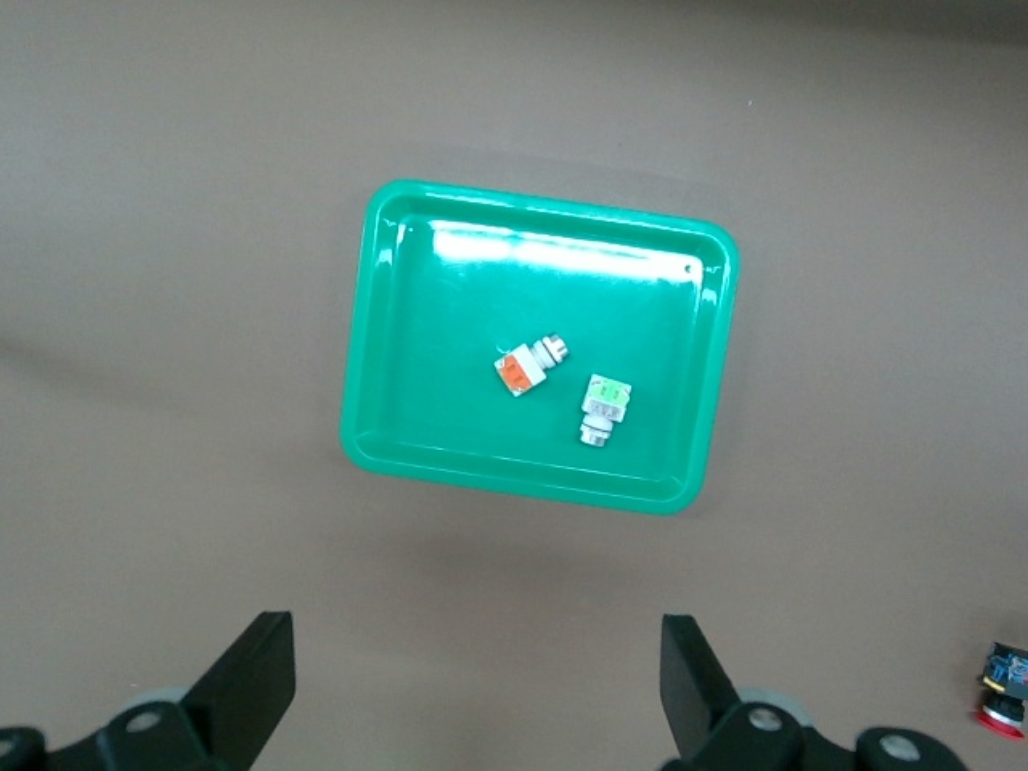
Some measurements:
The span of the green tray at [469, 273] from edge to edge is 32.9 cm.
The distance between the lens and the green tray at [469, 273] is 57.7 cm.
